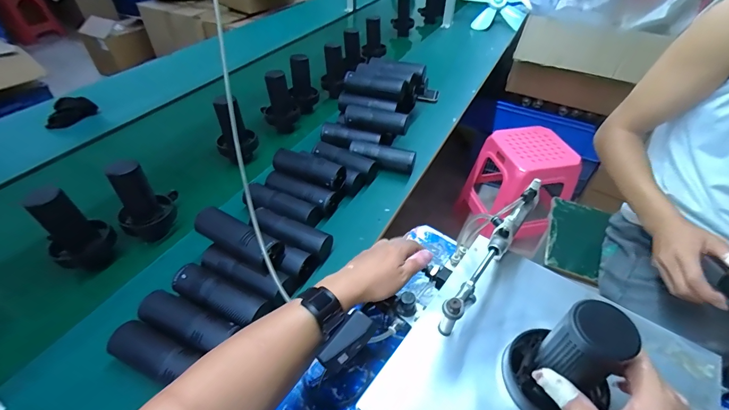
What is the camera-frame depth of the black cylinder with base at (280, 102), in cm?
96.8
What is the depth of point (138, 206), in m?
0.604
